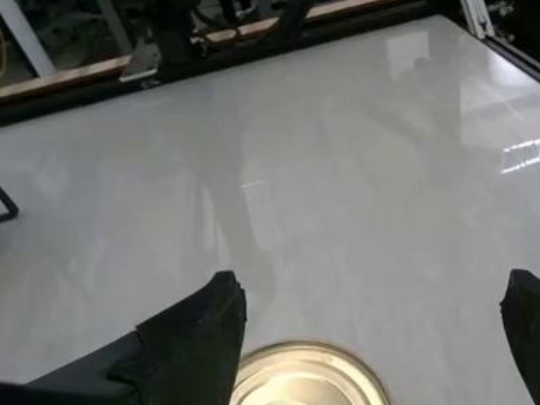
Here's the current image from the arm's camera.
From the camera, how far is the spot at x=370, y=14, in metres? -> 0.615 metres
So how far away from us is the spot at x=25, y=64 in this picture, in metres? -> 3.516 metres
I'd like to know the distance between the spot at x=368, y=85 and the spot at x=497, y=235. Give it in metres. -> 0.261 metres
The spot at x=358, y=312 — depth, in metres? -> 0.255 metres
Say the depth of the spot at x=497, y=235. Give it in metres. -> 0.270 metres
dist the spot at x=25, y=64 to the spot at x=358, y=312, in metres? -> 3.863 metres
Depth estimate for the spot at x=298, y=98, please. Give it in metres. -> 0.501 metres
